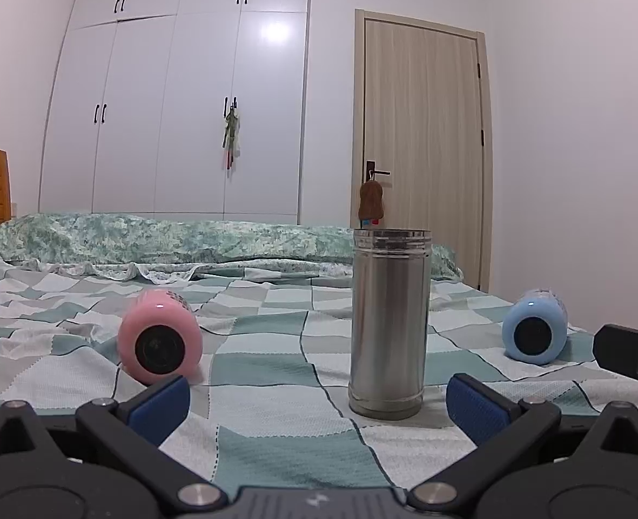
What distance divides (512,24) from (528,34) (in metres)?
0.232

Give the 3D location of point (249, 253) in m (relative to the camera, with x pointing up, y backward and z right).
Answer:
(0.017, -1.135, -0.195)

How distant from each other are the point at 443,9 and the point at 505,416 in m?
3.019

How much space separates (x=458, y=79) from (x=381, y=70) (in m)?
0.528

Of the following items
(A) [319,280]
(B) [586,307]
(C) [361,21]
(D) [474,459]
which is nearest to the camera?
(D) [474,459]

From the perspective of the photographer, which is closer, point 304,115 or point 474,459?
point 474,459

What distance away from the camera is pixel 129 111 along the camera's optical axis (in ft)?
7.322

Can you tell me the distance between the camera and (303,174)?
2.343 metres

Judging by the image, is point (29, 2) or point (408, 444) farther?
point (29, 2)

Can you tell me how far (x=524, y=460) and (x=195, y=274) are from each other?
1.054 m

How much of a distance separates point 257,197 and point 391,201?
0.794 metres

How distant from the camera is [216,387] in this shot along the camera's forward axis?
1.114 ft

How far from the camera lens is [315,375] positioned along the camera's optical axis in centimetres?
38.0

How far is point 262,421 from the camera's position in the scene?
0.277 meters

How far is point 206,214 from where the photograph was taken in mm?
2306

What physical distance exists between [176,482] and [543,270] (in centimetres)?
225.2

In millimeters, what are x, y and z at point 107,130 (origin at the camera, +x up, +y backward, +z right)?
(829, -2225, -1338)

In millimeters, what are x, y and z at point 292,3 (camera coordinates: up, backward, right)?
(1689, -2280, -175)

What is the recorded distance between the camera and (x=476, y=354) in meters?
0.454

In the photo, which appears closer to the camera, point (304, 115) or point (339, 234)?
point (339, 234)

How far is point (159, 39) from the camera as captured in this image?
2.219 m

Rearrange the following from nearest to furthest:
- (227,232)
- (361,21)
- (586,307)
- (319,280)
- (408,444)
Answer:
(408,444)
(319,280)
(227,232)
(586,307)
(361,21)

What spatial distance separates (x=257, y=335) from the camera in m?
0.544
